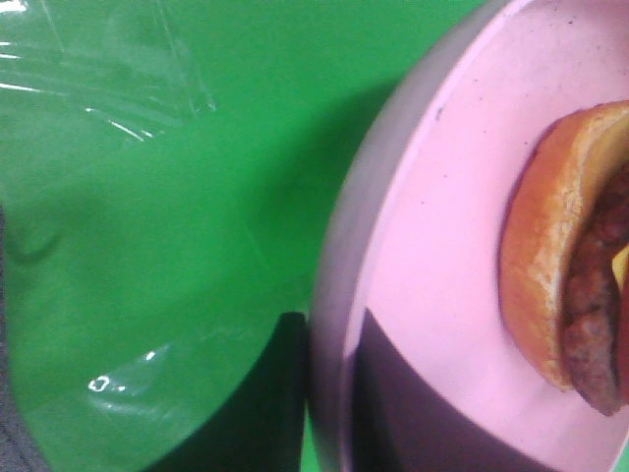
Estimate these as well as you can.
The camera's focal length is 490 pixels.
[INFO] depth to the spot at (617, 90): 16 cm
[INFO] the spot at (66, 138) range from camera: 17 cm
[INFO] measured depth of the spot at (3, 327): 17 cm
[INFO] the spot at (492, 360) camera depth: 16 cm
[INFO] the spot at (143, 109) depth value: 18 cm
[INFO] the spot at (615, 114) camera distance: 15 cm
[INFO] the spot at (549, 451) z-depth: 17 cm
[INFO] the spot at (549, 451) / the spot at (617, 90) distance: 12 cm
